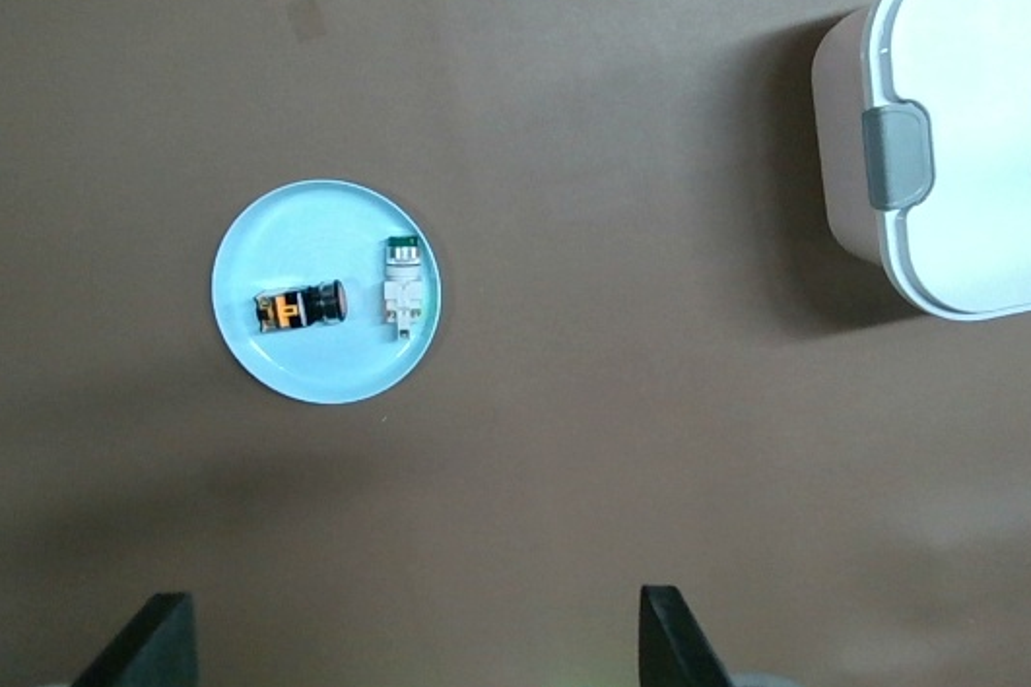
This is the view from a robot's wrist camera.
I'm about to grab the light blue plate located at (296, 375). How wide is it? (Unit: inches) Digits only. 7.3
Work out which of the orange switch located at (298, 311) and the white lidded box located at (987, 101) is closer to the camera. white lidded box
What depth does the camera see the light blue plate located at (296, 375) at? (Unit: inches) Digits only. 25.0
